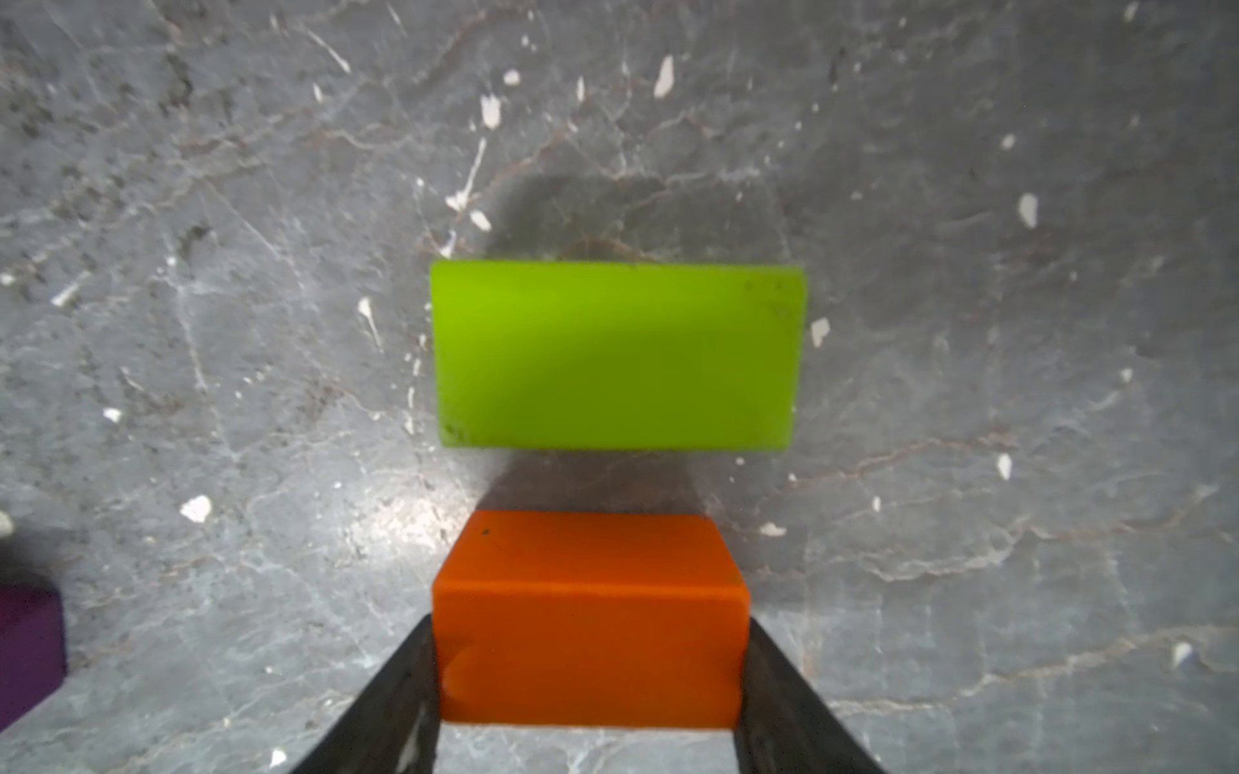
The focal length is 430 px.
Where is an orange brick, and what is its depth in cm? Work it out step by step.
Pixel: (591, 611)
Edges: (433, 616), (747, 623)
Span in the image = √((747 - 433)² + (623 - 616)²) = 314 px
True span ≈ 6.0 cm
Depth = focal length × true span / span in the image = 430 × 6.0 / 314 = 8.2 cm
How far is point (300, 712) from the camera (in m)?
0.119
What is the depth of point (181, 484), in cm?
10.5
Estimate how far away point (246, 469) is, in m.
0.105
